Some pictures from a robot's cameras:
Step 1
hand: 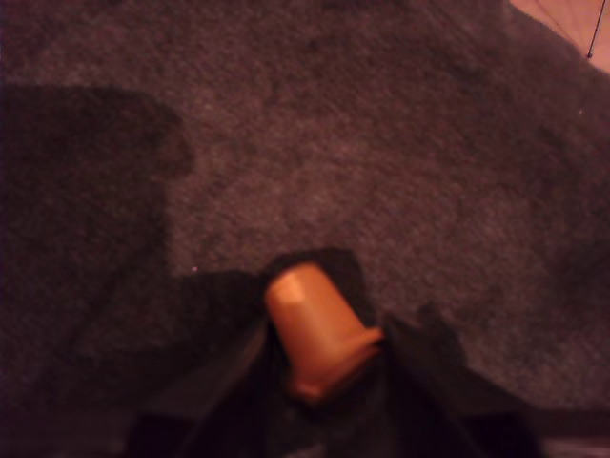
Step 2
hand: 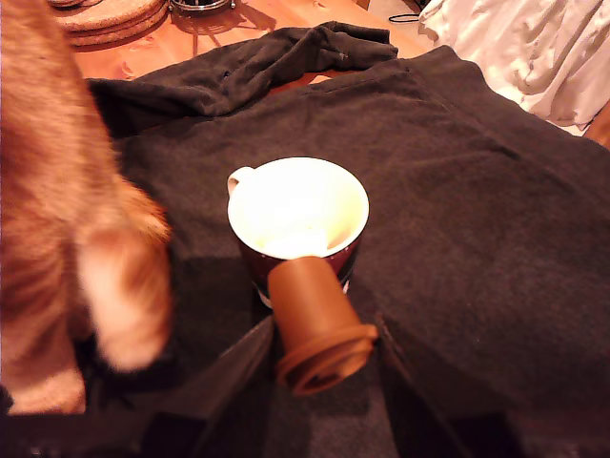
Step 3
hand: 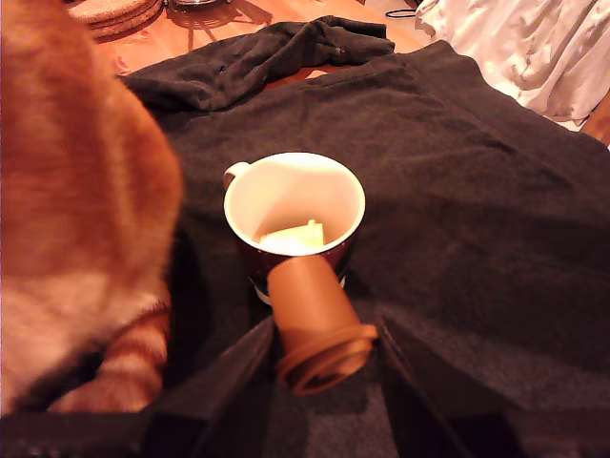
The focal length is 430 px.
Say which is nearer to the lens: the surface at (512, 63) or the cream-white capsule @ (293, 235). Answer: The cream-white capsule @ (293, 235).
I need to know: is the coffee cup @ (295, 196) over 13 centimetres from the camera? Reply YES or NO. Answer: YES.
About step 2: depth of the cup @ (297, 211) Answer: Roughly 29.3 centimetres.
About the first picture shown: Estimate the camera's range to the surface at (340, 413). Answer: Roughly 12.7 centimetres.
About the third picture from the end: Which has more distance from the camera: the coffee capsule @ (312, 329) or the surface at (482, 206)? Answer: The surface at (482, 206).
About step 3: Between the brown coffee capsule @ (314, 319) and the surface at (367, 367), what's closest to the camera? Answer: The brown coffee capsule @ (314, 319).
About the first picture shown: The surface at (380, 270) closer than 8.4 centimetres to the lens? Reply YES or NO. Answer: NO.
